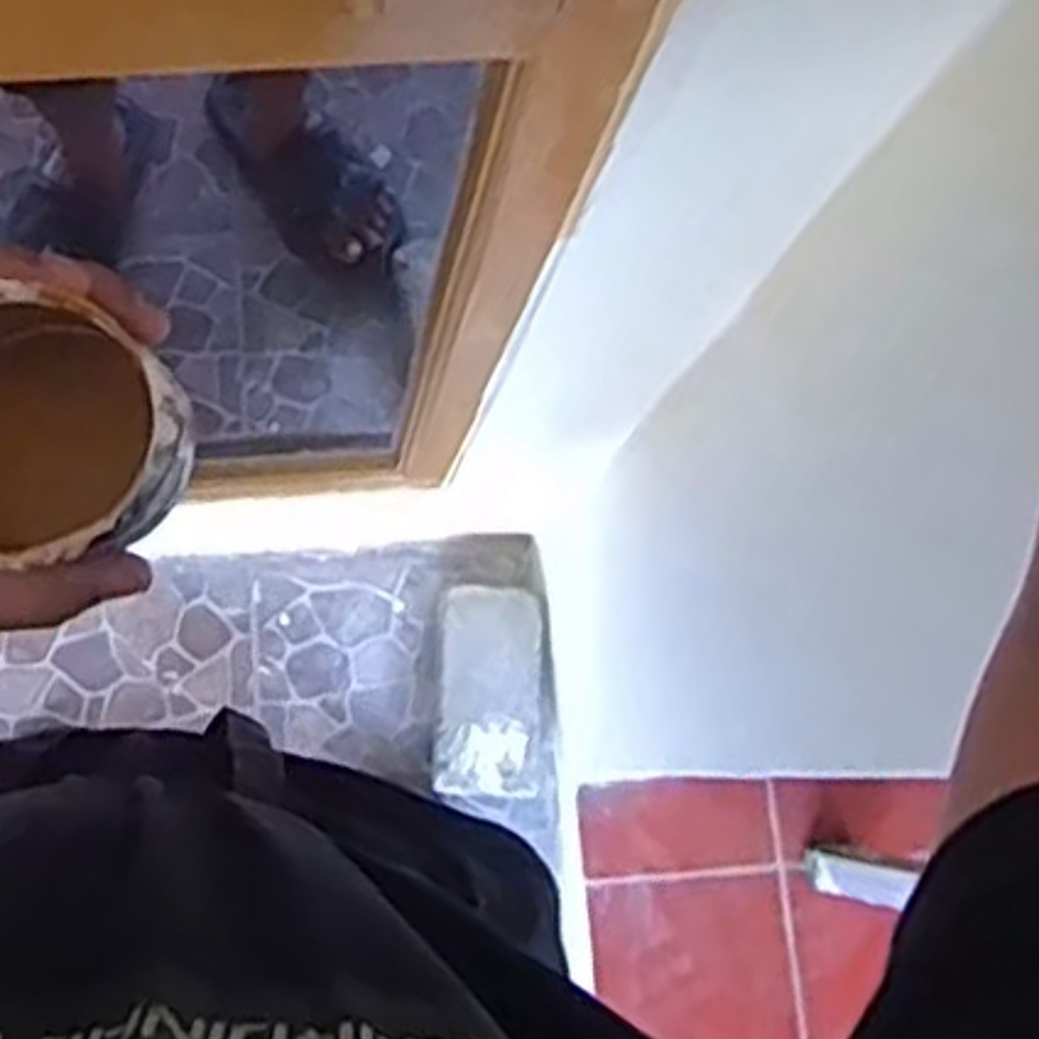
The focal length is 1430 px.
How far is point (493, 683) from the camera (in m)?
1.421
